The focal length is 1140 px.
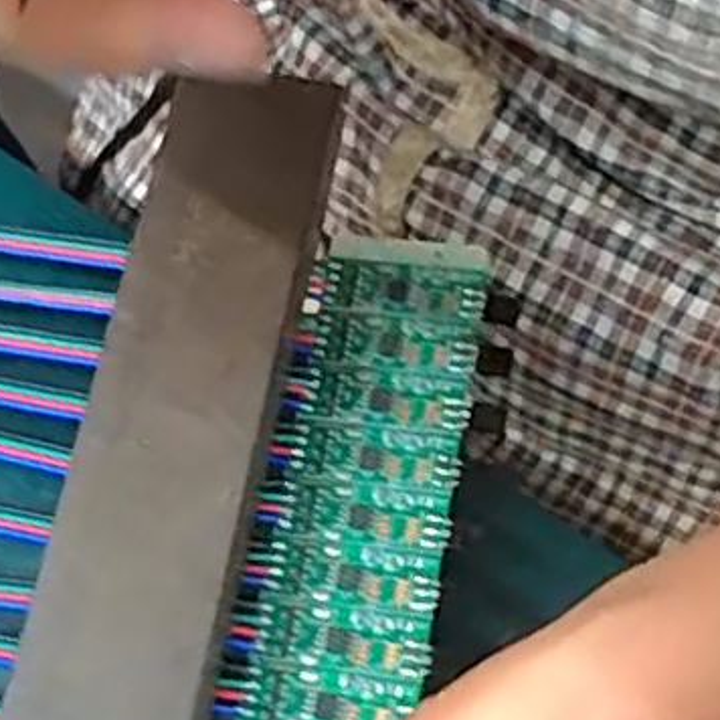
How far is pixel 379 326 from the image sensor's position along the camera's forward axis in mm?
232

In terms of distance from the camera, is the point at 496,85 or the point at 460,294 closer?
the point at 460,294

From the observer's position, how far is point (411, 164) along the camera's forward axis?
275 millimetres

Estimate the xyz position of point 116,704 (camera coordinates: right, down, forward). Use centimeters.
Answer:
(-4.0, 5.7, 18.4)

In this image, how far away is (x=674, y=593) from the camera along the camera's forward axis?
0.15 m

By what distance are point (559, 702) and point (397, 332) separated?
99mm

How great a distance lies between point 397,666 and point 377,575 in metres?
0.02

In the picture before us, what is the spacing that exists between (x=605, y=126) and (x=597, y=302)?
41mm

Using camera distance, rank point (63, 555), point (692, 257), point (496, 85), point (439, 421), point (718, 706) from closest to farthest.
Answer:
point (718, 706) → point (63, 555) → point (439, 421) → point (692, 257) → point (496, 85)

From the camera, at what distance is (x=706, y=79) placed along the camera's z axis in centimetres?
20.8

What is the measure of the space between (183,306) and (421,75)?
0.382ft

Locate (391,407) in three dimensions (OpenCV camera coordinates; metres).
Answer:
(0.006, 0.009, 0.224)

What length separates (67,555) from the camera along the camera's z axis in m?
0.19

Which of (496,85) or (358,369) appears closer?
(358,369)

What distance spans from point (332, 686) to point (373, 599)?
0.02 m

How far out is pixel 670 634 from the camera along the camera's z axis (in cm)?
14.4

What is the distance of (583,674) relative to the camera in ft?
0.49

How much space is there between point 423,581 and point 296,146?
88mm

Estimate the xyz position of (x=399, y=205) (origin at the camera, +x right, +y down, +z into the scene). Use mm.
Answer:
(10, -37, 281)

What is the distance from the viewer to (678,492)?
299 millimetres

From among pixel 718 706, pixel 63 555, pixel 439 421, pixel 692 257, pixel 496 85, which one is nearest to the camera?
pixel 718 706

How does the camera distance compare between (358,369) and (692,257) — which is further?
(692,257)

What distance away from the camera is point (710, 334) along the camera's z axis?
0.828 ft
